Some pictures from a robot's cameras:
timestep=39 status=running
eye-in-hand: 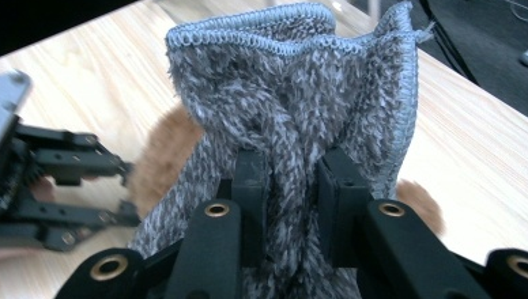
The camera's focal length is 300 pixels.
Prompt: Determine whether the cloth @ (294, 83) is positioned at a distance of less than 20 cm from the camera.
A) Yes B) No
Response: A)

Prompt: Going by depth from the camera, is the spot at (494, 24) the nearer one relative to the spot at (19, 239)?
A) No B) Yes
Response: A)

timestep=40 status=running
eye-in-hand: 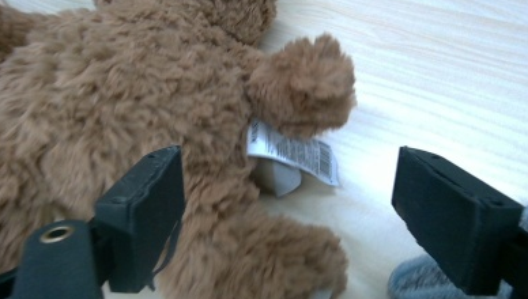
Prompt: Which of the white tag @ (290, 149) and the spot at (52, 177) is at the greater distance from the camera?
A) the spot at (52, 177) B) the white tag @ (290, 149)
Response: B)

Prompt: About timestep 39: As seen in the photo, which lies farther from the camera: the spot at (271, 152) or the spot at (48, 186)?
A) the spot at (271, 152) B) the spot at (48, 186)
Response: B)

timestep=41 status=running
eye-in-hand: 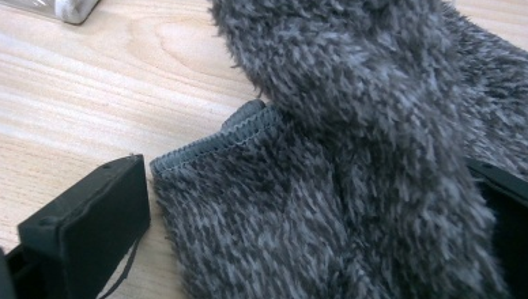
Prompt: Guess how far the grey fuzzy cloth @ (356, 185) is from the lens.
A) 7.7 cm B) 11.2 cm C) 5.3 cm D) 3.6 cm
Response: A)

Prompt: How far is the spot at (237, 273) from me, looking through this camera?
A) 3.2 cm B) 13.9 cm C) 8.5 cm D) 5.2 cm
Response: C)

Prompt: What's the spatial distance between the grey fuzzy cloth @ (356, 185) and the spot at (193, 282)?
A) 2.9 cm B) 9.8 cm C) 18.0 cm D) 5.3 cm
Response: D)

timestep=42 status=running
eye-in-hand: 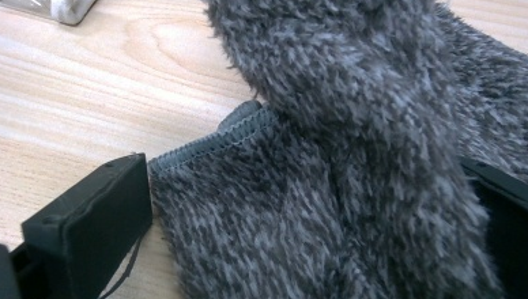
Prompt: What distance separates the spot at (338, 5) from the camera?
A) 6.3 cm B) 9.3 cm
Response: A)

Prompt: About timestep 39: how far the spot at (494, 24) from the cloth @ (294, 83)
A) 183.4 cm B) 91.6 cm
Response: A)

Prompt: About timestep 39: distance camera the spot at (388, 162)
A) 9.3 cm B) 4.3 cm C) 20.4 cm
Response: A)

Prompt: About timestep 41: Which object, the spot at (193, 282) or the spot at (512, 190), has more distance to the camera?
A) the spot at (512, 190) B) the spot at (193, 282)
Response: B)

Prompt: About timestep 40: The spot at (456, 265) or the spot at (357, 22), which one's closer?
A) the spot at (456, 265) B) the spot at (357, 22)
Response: A)

